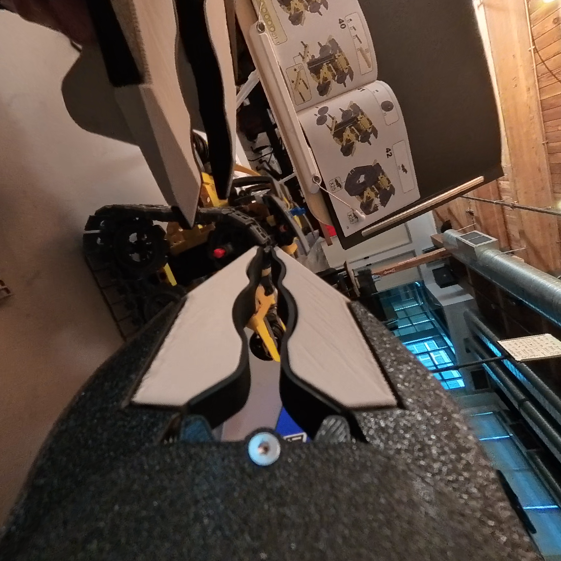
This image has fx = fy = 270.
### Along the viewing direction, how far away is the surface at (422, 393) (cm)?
6.8 cm.

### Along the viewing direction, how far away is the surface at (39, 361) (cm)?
13.0 cm.

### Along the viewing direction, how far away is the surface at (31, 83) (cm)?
17.1 cm.

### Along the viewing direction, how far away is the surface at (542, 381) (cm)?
432.7 cm.

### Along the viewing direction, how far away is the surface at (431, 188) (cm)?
41.6 cm.

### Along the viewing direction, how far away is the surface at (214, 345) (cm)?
7.8 cm.

